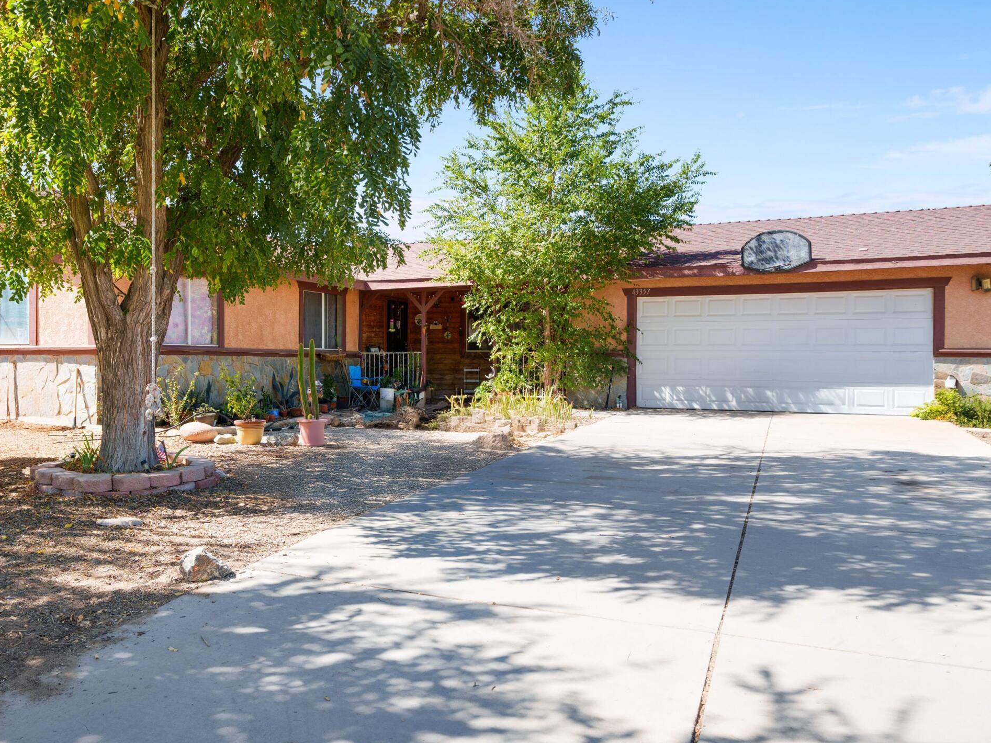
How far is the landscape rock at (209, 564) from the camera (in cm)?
464.8
